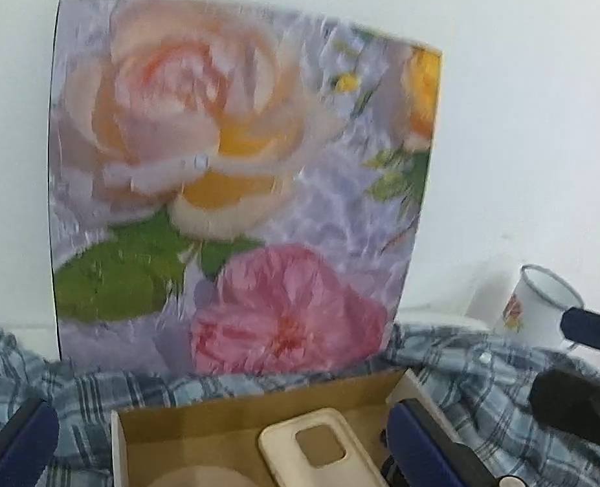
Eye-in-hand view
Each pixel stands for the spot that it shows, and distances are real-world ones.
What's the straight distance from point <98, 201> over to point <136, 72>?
9.4 cm
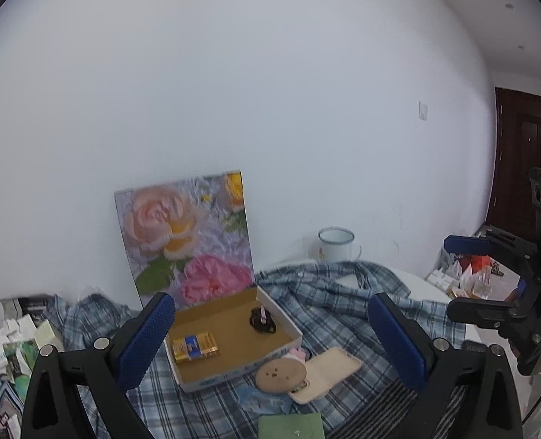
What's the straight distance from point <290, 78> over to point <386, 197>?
61.1 cm
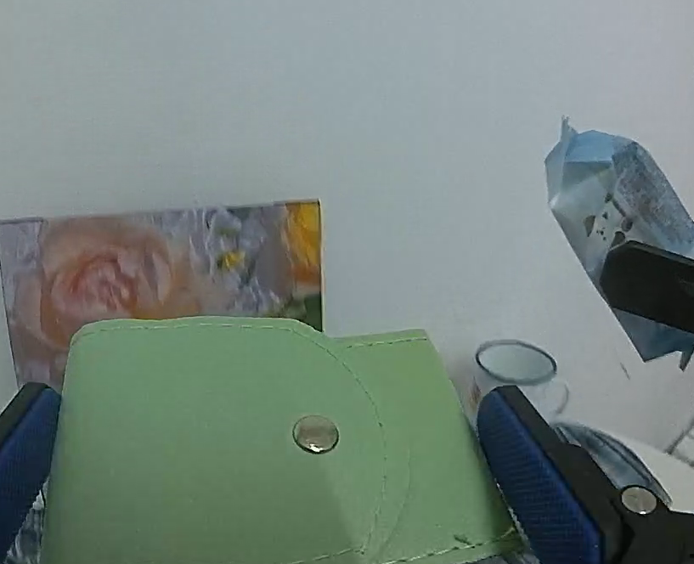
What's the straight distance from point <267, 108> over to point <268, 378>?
40.5 cm
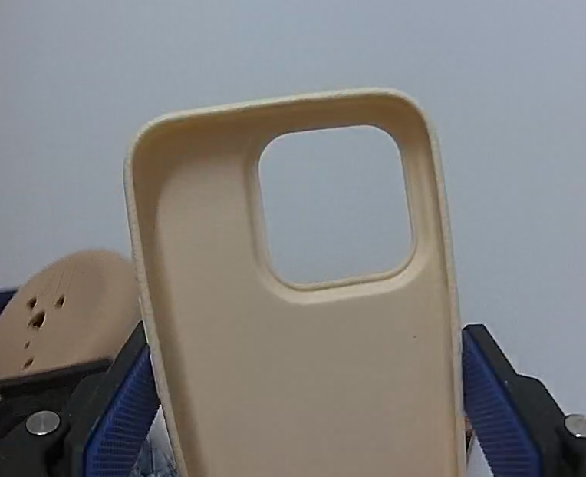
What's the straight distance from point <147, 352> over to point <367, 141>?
41.6 cm
